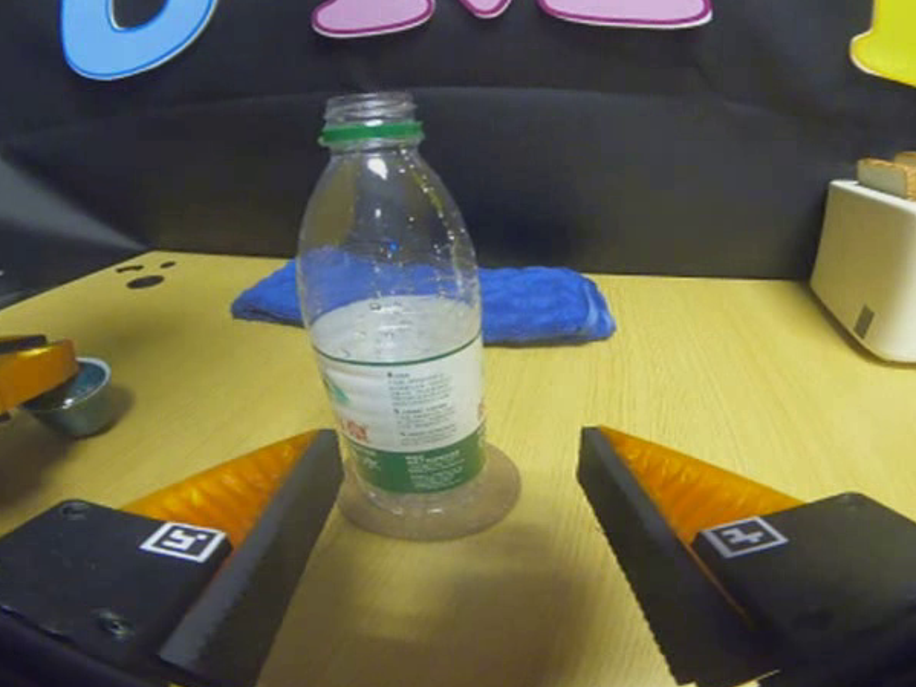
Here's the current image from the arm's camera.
Teleop here, how wide is the bottle so I can set the jaws? 6.1 centimetres.
How far does the bottle lie from the point of view of this shot? 15.9 centimetres.
